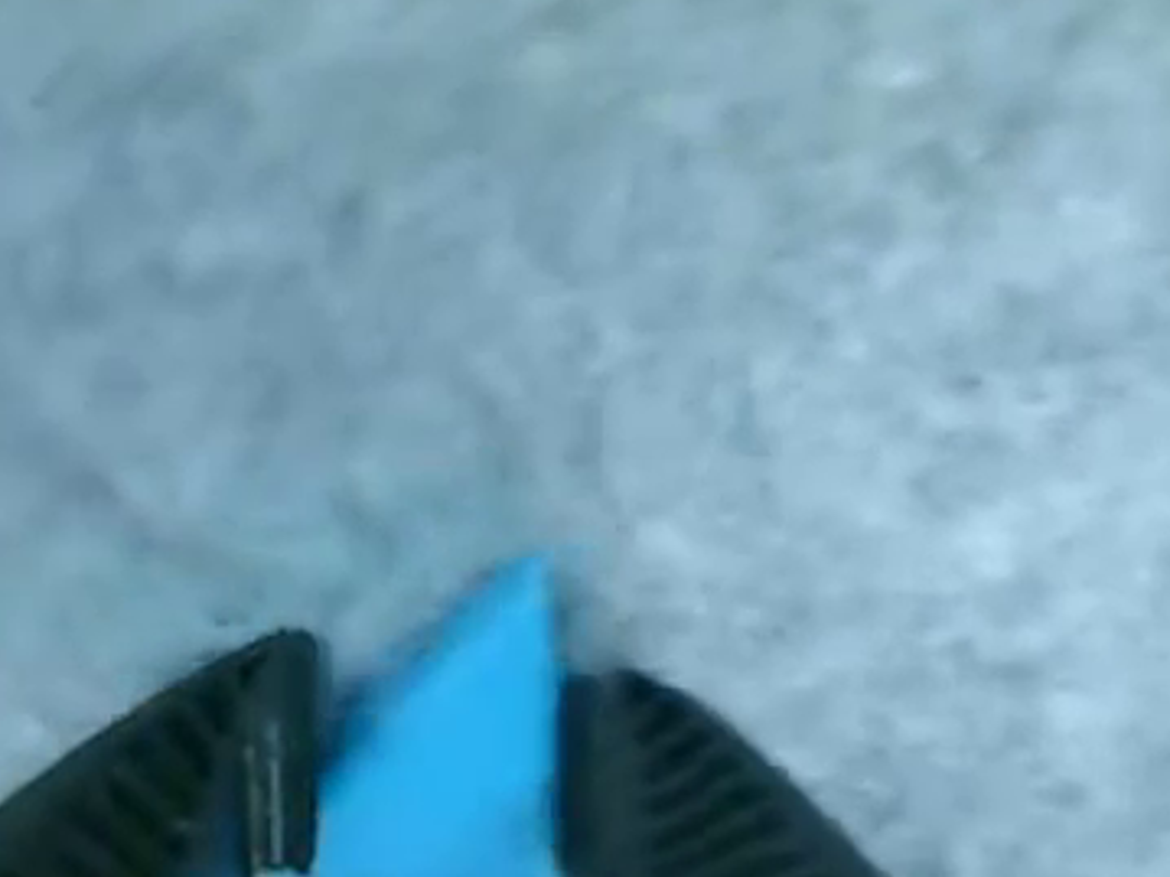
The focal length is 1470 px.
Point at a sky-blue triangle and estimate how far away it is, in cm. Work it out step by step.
Position in the image: (454, 810)
Edge pixels: (317, 832), (554, 816)
Size in pixels = √((554 − 317)² + (832 − 816)²) = 238 px
Real size ≈ 1.8 cm
Distance = focal length × real size ÷ size in pixels = 1470 × 1.8 ÷ 238 = 11.1 cm
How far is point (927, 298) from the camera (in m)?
0.107
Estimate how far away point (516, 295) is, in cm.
10.8
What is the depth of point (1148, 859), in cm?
12.2
